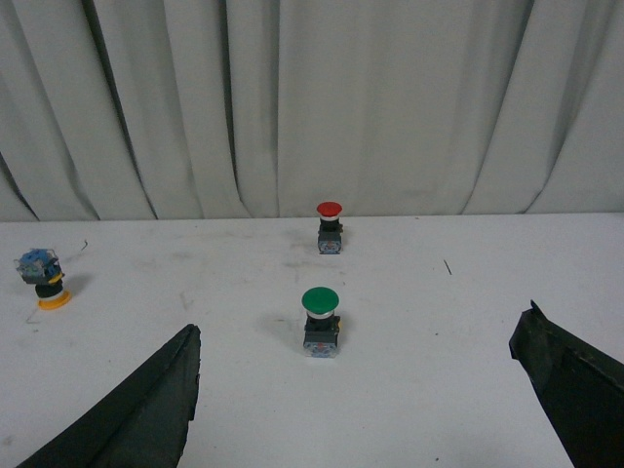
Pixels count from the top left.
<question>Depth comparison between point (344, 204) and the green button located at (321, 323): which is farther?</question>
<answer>That's point (344, 204).</answer>
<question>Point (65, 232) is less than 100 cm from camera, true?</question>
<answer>Yes.</answer>
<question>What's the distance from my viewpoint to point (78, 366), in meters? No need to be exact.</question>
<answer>0.43 m from the camera.</answer>
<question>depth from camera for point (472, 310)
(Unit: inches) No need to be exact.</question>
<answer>The camera is 19 in from point (472, 310).</answer>
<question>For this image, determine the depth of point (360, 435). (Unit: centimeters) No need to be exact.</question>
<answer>It's roughly 35 cm from the lens.</answer>
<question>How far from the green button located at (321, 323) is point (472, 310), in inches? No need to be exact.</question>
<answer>8 in or so.</answer>
